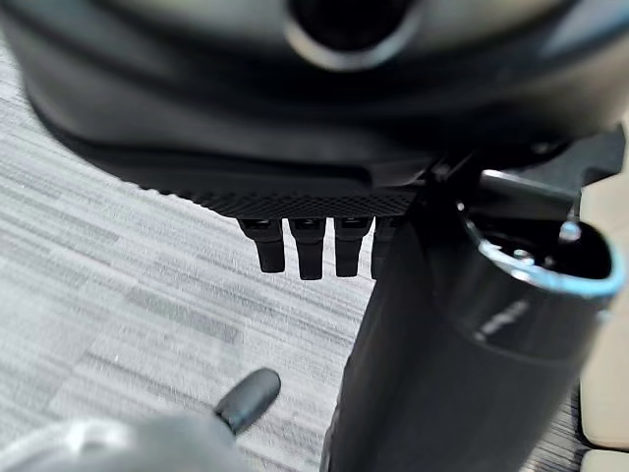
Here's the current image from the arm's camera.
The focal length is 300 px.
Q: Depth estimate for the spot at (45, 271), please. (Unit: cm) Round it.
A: 61 centimetres or so.
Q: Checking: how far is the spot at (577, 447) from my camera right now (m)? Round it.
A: About 0.59 metres from the camera.
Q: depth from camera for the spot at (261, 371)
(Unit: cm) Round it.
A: 59 centimetres.
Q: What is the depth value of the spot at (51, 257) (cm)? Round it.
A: About 63 centimetres.
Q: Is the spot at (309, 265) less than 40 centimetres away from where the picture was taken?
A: yep
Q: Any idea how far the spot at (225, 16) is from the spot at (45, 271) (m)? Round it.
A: approx 0.81 metres
